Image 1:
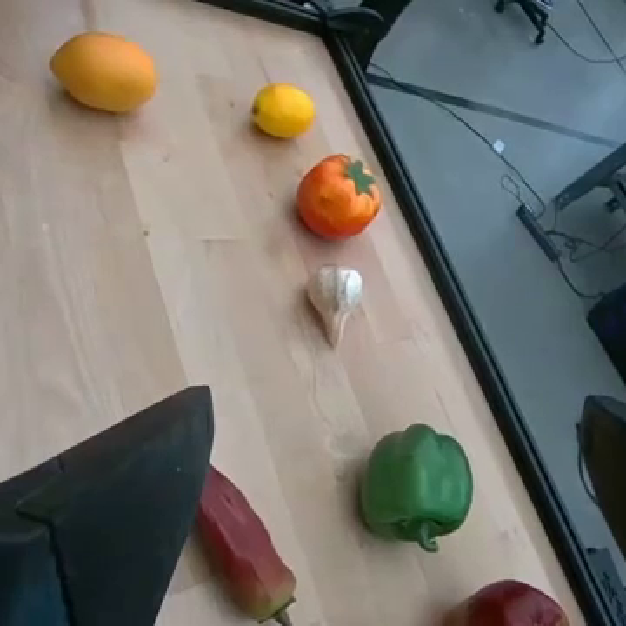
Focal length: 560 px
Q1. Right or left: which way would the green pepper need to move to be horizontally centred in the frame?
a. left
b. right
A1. a

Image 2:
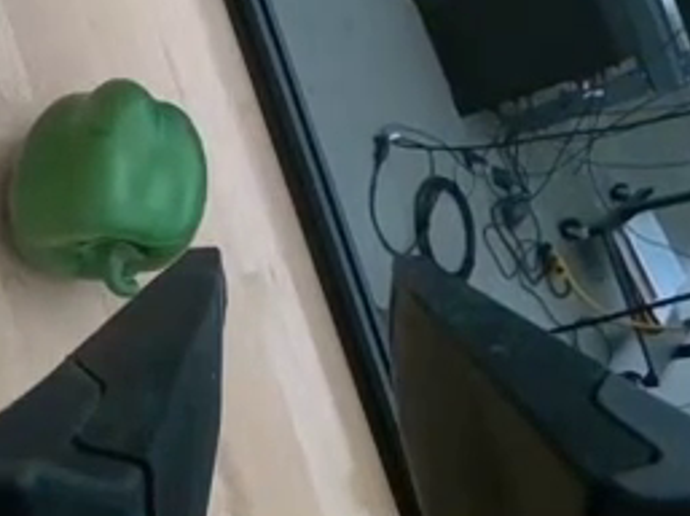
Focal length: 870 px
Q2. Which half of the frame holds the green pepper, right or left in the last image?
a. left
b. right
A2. a

